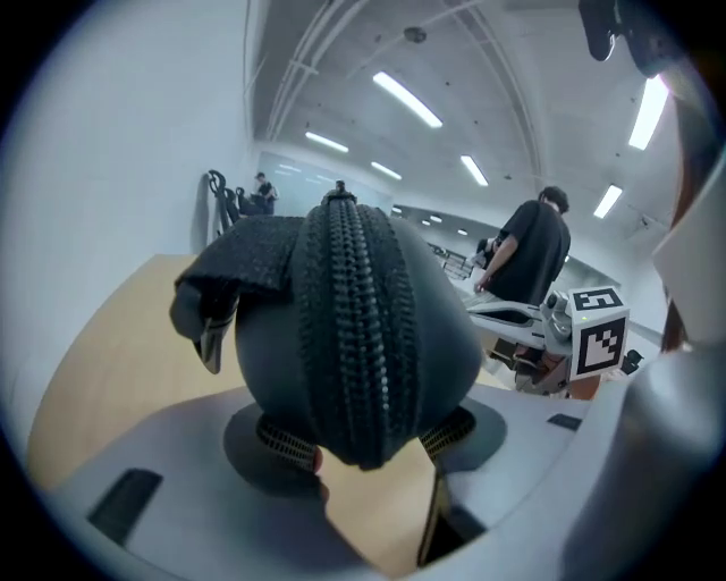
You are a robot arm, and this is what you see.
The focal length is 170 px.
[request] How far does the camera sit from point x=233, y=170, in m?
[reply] 1.860 m.
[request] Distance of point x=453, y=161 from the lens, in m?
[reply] 3.754 m.
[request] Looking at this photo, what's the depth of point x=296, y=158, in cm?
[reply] 397.7 cm.
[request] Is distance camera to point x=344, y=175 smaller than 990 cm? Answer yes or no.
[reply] Yes.
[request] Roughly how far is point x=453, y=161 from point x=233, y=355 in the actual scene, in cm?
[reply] 566.8 cm.
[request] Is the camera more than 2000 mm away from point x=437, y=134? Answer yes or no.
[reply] Yes.
